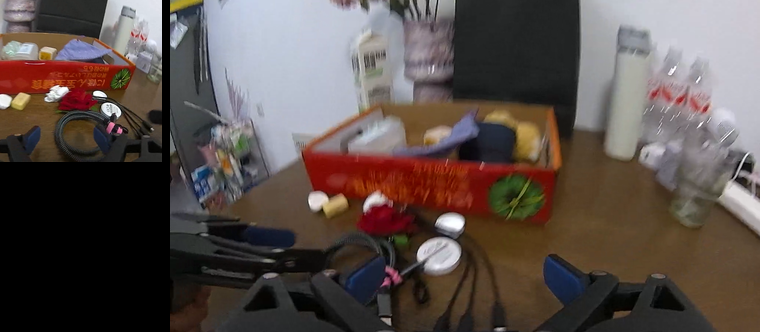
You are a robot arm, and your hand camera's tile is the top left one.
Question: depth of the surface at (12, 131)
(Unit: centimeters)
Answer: Roughly 16.4 centimeters from the viewpoint.

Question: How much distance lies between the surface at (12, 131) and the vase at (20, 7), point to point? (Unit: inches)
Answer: Around 17.2 inches.

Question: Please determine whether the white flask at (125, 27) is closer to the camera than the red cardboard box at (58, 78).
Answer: no

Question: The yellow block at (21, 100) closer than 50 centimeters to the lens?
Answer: yes

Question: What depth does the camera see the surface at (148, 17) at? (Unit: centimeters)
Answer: 63.6 centimeters.

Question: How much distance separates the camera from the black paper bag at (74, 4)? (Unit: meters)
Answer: Roughly 0.460 meters from the viewpoint.

